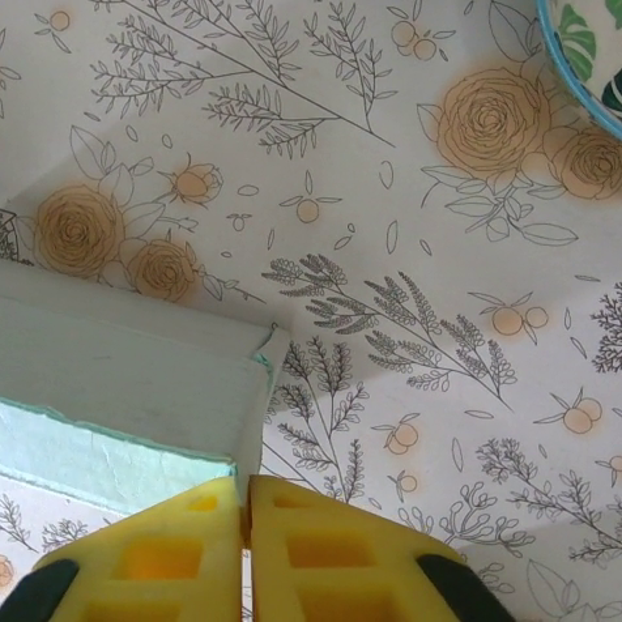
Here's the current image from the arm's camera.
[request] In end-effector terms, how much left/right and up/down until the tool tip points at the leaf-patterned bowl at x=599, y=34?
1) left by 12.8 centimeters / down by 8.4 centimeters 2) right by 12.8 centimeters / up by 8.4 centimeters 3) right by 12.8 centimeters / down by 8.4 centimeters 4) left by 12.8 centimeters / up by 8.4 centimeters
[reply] 2)
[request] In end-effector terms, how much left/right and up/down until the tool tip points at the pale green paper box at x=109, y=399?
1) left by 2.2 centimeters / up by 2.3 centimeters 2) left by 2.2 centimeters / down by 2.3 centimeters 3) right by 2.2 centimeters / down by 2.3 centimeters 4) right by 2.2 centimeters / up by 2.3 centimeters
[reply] 1)
